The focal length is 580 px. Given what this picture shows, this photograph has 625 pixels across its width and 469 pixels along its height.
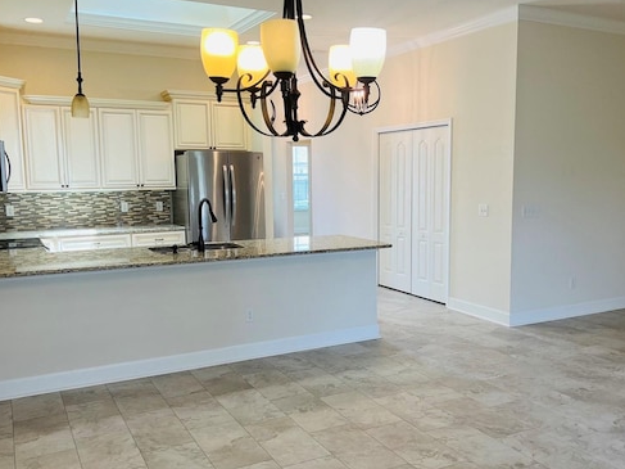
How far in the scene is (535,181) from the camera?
17.7ft

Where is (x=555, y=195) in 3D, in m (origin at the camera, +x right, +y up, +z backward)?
(2.36, 0.38, -5.52)

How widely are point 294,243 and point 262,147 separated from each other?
280 centimetres

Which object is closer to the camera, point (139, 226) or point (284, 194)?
point (139, 226)

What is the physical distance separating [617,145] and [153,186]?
5.15 metres

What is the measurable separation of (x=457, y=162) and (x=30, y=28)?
4.63 meters

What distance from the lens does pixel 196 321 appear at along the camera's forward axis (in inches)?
175

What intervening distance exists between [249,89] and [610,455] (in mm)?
2796

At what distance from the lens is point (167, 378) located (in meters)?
4.22

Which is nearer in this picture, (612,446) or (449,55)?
(612,446)

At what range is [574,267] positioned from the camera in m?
5.71

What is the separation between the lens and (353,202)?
7710 mm

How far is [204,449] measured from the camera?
312 centimetres

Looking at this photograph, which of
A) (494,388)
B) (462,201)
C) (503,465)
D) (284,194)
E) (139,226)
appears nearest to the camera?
(503,465)

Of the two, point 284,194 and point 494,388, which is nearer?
point 494,388

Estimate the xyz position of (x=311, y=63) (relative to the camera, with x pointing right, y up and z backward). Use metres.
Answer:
(0.00, 0.91, -3.11)

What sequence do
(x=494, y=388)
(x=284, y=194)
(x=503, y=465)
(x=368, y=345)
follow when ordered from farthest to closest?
(x=284, y=194) → (x=368, y=345) → (x=494, y=388) → (x=503, y=465)

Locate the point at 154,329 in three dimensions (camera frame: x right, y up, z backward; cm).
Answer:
(-116, -70, -431)

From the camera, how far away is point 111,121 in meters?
6.69

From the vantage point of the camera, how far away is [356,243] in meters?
5.05

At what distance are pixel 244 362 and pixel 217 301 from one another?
53 centimetres

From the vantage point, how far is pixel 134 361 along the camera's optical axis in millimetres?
4244

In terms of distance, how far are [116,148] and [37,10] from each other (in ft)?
5.44
